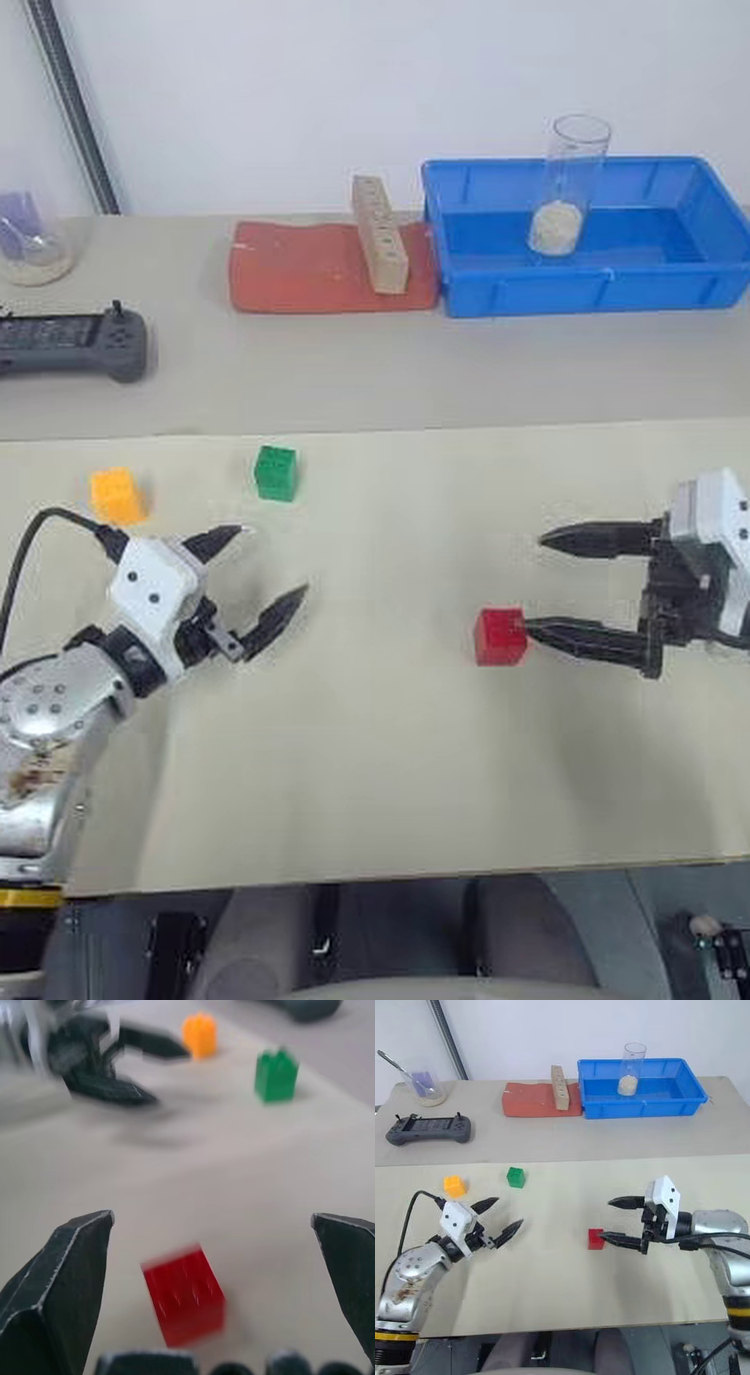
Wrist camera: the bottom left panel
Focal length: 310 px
Based on this photo, what's the distance between the surface at (204, 1348) and the red cube at (184, 1303)?
about 35 millimetres
Which one is less deep in the scene, the red cube at (184, 1303) or the surface at (49, 1263)?
the surface at (49, 1263)
I need to know if the surface at (56, 1284) is closer than 100 millimetres to the camera. Write 1 for yes and 0 for no.
1
How much is the distance from the surface at (174, 1295) to the surface at (259, 1099)?
about 240 millimetres
